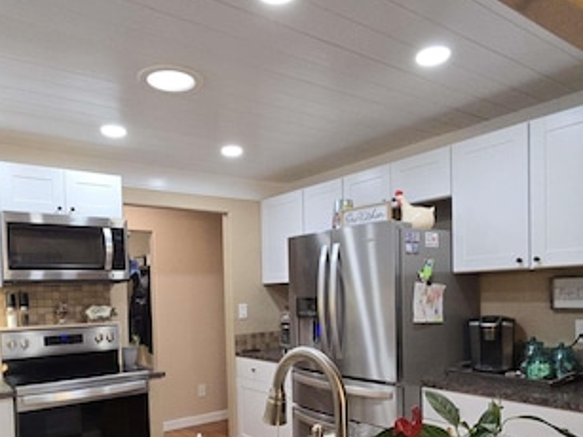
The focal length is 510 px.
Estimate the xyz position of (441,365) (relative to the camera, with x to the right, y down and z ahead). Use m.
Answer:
(0.84, 0.84, 2.77)

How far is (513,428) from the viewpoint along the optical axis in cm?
217

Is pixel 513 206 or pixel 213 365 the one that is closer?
pixel 513 206

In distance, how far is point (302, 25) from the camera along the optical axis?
6.63 ft

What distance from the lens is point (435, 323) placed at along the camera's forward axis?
280 centimetres

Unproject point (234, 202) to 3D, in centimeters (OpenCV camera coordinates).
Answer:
(-49, -10, 437)

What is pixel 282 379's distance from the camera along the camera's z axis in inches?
41.2

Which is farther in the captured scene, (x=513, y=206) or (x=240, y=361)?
(x=240, y=361)

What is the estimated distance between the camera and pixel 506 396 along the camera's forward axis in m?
2.17

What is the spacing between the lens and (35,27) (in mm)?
1951

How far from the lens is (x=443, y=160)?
9.95 ft

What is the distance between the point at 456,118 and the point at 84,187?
2.29 m

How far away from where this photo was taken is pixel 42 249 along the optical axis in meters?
2.92

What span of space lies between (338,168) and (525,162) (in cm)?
176

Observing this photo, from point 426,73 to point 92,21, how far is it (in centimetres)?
143

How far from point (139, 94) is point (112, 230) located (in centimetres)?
95

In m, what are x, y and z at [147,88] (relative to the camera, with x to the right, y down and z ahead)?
(-0.68, -0.58, 2.51)

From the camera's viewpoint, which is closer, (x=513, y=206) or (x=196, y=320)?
(x=513, y=206)

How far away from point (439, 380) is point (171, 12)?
2040 mm

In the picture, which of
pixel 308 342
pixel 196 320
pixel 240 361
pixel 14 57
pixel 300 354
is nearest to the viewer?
pixel 300 354

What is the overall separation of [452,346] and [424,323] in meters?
0.27

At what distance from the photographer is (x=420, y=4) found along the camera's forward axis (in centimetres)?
190

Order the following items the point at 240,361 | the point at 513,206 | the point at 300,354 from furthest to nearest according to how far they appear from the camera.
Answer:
the point at 240,361 > the point at 513,206 > the point at 300,354
